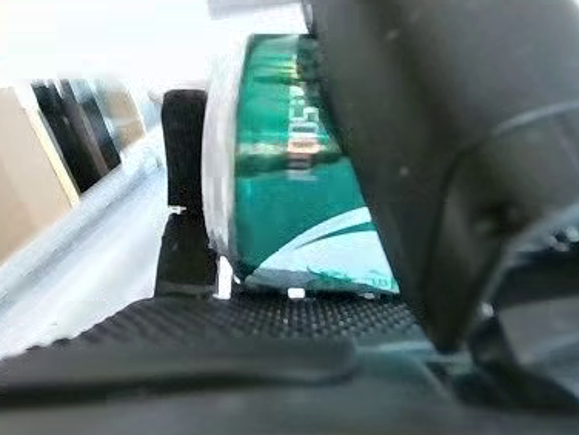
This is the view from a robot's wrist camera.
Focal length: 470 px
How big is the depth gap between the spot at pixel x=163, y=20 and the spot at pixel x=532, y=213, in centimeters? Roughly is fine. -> 21
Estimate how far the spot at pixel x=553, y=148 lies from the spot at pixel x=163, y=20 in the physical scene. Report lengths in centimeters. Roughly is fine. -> 26
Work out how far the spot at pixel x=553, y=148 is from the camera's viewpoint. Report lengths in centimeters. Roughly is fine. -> 5
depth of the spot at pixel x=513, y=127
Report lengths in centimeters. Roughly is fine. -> 5
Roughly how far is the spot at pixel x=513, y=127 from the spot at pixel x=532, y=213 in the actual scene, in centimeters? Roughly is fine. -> 1
